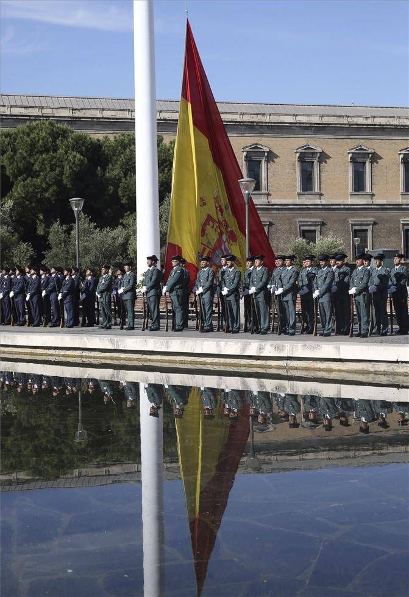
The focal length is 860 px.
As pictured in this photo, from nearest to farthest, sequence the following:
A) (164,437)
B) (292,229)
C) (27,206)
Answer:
(164,437) → (27,206) → (292,229)

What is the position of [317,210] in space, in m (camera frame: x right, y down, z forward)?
(7.68, -5.97, 58.31)

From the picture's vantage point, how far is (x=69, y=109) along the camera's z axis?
52.9m

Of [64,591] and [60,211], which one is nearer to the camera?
[64,591]

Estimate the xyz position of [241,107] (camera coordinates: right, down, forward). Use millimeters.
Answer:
(2560, -13374, 60250)

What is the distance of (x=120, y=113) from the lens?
53906mm

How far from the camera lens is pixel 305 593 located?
4066 millimetres

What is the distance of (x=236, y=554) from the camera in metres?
4.59

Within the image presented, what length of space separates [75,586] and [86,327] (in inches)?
599

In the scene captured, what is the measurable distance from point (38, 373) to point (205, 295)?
4538 millimetres

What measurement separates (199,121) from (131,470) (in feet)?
51.6

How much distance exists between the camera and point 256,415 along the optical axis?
8.70m

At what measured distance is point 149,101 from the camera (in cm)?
1992

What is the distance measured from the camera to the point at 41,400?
33.4ft

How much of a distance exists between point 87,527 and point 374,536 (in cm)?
167

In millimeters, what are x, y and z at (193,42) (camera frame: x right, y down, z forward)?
(-271, -6326, 21297)

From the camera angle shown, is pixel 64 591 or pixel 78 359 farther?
pixel 78 359

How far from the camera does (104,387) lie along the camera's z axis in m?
11.2

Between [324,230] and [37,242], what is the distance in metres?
20.0

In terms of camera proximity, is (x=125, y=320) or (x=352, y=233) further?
(x=352, y=233)

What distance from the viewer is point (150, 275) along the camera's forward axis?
17.2 m

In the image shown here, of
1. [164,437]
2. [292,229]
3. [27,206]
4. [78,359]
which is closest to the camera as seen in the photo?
[164,437]

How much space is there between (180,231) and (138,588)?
16237mm
